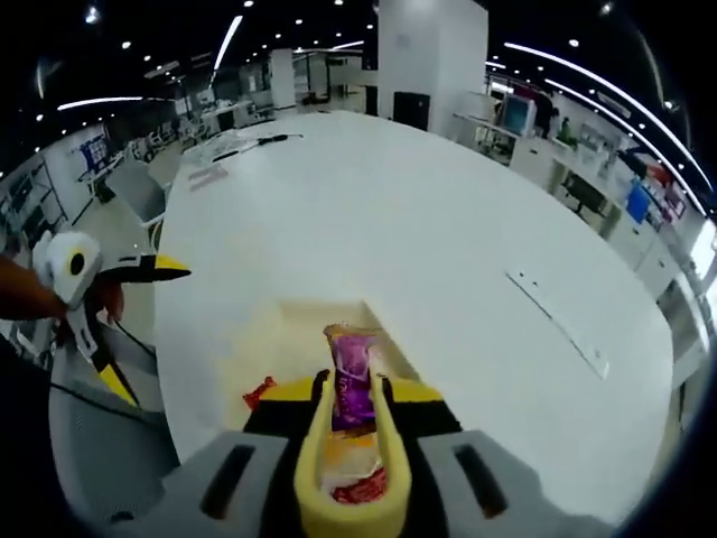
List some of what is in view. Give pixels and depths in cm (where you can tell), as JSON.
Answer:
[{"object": "tray", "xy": [297, 332], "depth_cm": 28.7}, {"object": "thin strip", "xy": [560, 325]}, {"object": "purple packet", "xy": [351, 376]}]

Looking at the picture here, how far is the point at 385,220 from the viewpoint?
0.455 metres

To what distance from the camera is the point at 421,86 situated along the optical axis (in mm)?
1977

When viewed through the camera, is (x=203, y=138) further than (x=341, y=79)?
No

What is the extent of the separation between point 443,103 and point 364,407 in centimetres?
293.6

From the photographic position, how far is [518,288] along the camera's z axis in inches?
13.29

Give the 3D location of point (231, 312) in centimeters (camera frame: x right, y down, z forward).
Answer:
(-18.0, 5.5, 31.1)

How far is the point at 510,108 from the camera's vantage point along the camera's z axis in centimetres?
141.1

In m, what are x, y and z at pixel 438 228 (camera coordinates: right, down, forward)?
(0.169, -0.093, 0.442)

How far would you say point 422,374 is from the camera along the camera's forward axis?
0.253m

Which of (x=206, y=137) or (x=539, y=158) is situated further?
(x=206, y=137)

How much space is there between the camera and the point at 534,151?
4.542 ft

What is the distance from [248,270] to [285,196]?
0.791 feet

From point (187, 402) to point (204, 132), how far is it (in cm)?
553.8

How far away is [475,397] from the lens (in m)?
0.228

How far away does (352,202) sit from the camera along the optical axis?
501mm

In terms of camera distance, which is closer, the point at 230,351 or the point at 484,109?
the point at 230,351

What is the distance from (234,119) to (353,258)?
530.3cm
